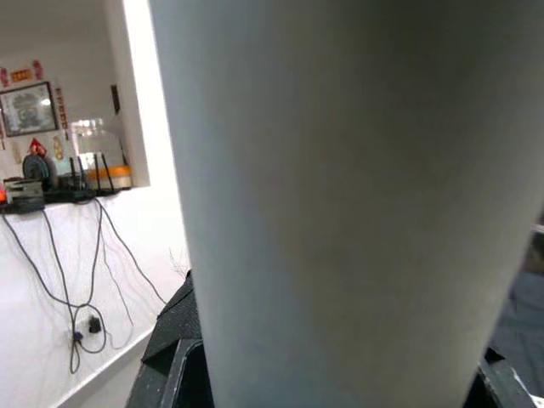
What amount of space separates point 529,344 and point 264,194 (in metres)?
0.606

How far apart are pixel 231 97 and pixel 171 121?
0.041 feet

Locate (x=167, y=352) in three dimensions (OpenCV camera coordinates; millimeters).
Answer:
(-21, 30, 67)

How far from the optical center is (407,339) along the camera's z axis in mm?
53

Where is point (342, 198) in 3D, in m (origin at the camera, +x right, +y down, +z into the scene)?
(0.009, 0.000, 0.046)

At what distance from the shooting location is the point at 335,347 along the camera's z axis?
5.4 cm

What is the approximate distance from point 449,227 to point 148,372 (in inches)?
2.29

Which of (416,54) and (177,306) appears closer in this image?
(416,54)

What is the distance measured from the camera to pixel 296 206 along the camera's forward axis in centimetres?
4.7

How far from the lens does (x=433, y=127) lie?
0.142 ft

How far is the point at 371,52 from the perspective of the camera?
41 millimetres

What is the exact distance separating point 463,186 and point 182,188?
4.1 centimetres

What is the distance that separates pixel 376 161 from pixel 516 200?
0.021 meters

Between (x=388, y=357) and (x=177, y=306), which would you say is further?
(x=177, y=306)

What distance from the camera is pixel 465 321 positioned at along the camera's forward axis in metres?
0.054

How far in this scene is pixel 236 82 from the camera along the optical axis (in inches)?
1.76

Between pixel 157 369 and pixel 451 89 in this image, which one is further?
pixel 157 369

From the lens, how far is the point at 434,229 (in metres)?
0.047

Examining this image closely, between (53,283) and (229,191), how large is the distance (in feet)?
5.024

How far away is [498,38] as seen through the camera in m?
0.041

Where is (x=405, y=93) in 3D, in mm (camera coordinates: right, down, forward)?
(16, -13, 42)
